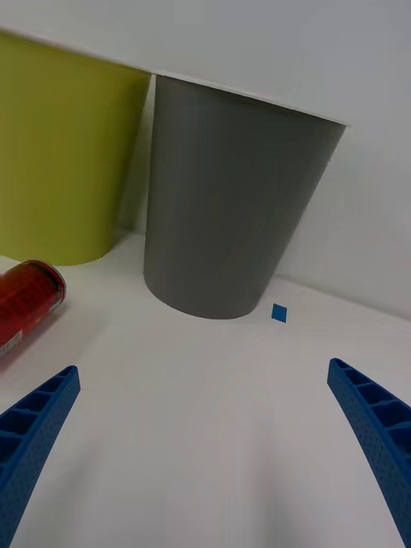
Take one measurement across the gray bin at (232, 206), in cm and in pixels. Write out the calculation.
Physical size: about 22.6 cm
Edges: (188, 313), (252, 97)
Size in pixels = sqrt((252 - 188)^2 + (313 - 97)^2) = 225 px
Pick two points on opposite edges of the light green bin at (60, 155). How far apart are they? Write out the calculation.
Physical size: about 22.6 cm
Edges: (76, 53), (76, 265)
Size in pixels = 265 - 53 = 212 px
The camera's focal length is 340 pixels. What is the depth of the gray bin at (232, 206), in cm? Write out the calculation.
Distance = focal length * physical size / size in pixels = 340 * 22.6 / 225 = 34.2 cm
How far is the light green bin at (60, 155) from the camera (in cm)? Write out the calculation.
Distance = focal length * physical size / size in pixels = 340 * 22.6 / 212 = 36.2 cm
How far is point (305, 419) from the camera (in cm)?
29.0
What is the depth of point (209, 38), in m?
0.404
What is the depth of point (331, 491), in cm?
23.9
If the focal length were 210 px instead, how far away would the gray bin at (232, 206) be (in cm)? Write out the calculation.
Distance = focal length * physical size / size in pixels = 210 * 22.6 / 225 = 21.1 cm
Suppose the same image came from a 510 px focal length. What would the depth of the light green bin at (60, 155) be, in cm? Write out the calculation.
Distance = focal length * physical size / size in pixels = 510 * 22.6 / 212 = 54.4 cm
